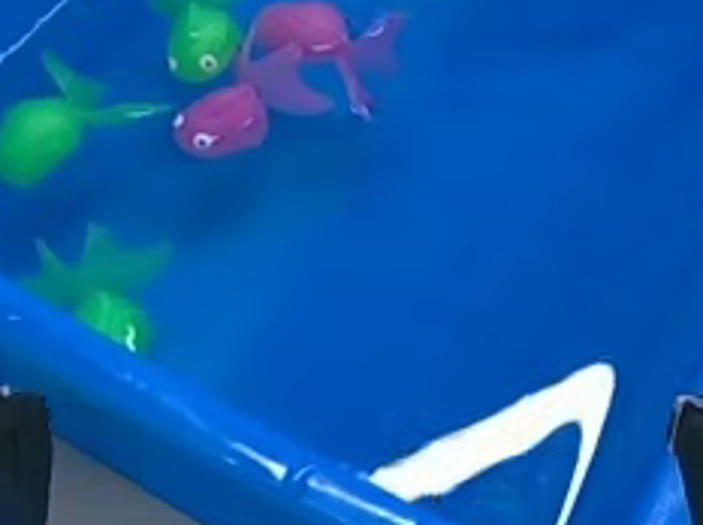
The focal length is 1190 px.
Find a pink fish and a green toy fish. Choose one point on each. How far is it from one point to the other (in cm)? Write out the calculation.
Pink fish: at (312, 28), depth ≈ 28.0 cm
Green toy fish: at (203, 40), depth ≈ 27.6 cm
Gap in the image plane ≈ 2.5 cm
Depth gap = 28.0 − 27.6 = 0.4 cm
Straight-line distance = √(gap in the image plane² + depth gap²) = √(2.5² + 0.4²) = 2.5 cm
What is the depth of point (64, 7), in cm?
27.3
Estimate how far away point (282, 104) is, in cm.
27.7
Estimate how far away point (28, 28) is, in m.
0.27
